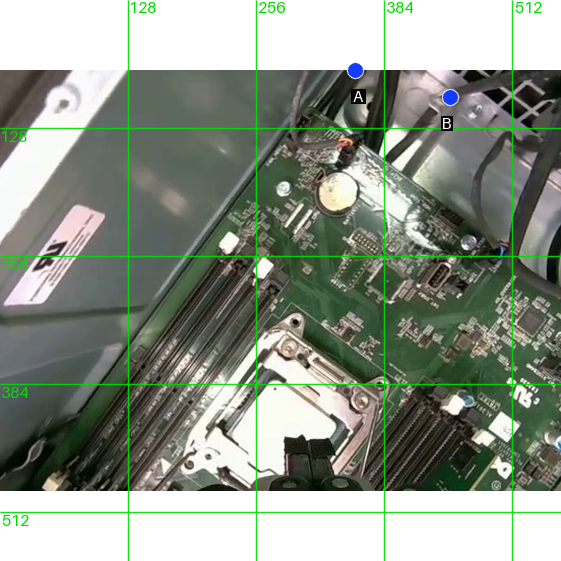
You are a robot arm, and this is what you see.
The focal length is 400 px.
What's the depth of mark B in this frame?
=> It's about 8.8 in away.
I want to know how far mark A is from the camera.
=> About 9.0 in.
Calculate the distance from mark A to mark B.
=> It's about 2.2 in.
